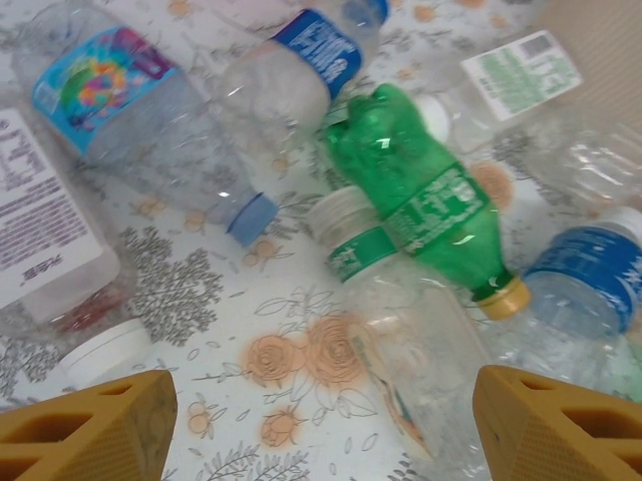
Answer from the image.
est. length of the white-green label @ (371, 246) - 0.037 m
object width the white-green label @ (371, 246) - 0.018 m
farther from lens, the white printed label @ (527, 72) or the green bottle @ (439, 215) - the white printed label
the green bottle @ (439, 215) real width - 0.056 m
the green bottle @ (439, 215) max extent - 0.160 m
